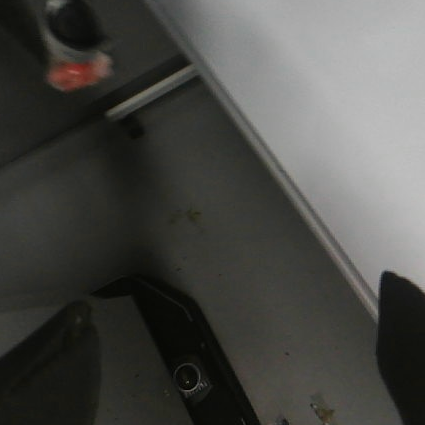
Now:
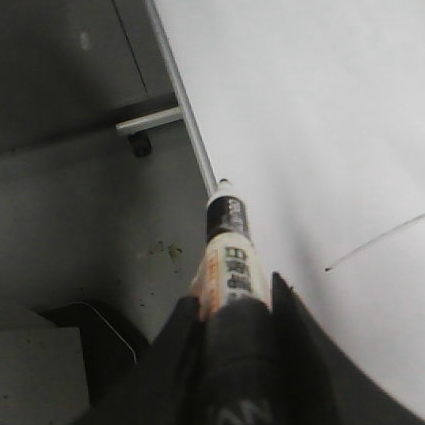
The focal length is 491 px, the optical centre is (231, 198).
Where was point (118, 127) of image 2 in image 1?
[108, 114]
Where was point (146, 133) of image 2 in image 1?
[135, 115]
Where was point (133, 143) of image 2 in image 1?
[126, 126]
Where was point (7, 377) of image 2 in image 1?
hidden
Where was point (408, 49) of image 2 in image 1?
out of view
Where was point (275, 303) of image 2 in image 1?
on the gripper
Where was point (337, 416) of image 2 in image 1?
on the gripper
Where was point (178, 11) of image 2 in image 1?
out of view
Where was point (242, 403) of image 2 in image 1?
on the gripper
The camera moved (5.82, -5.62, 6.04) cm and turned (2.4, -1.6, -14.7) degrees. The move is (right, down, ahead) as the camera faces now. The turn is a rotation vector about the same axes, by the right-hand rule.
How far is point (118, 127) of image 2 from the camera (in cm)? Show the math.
Match in image 1: (108, 114)
Lens distortion: small
Without the rotation = (108, 114) rotated by (-2.4, 1.6, 14.7) degrees = (146, 109)
Shift in x = 146 - 118 = 28 px
Pixels from centre = 146 - 231 = -85 px
Depth = (focal length × move right - pixels from centre × move ahead) / shift = (491 × 5.82 - (-85) × 6.04) / 28 = (2857.62 - (-513.4)) / 28 = 3371.02 / 28 = 120.4 cm
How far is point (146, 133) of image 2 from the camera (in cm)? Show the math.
Match in image 1: (135, 115)
Lens distortion: small
Without the rotation = (135, 115) rotated by (-2.4, 1.6, 14.7) degrees = (171, 117)
Shift in x = 171 - 146 = 25 px
Pixels from centre = 171 - 231 = -60 px
Depth = (focal length × move right - pixels from centre × move ahead) / shift = (491 × 5.82 - (-60) × 6.04) / 25 = (2857.62 - (-362.4)) / 25 = 3220.02 / 25 = 128.8 cm
